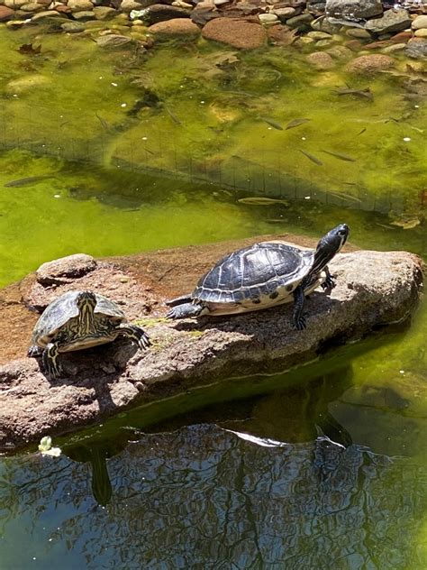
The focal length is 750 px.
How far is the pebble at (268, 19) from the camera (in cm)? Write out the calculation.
Edge pixels: (259, 19), (278, 18)
Physical span ~ 26.8 cm
Span in pixels = sqrt((278 - 259)**2 + (19 - 18)**2) = 19 px
Distance from the camera = focal length * physical span / span in pixels = 750 * 26.8 / 19 = 1057.9 cm
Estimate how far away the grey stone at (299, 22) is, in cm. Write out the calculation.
Edge pixels: (287, 25), (312, 15)
Physical span ~ 38.7 cm
Span in pixels = sqrt((312 - 287)**2 + (25 - 15)**2) = 27 px
Distance from the camera = focal length * physical span / span in pixels = 750 * 38.7 / 27 = 1075.0 cm
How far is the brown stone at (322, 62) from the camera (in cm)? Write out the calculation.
Edge pixels: (307, 60), (334, 61)
Physical span ~ 34.6 cm
Span in pixels = sqrt((334 - 307)**2 + (61 - 60)**2) = 27 px
Distance from the camera = focal length * physical span / span in pixels = 750 * 34.6 / 27 = 961.1 cm
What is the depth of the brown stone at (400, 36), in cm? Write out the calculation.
Edge pixels: (392, 42), (412, 33)
Physical span ~ 29.4 cm
Span in pixels = sqrt((412 - 392)**2 + (42 - 33)**2) = 22 px
Distance from the camera = focal length * physical span / span in pixels = 750 * 29.4 / 22 = 1002.3 cm
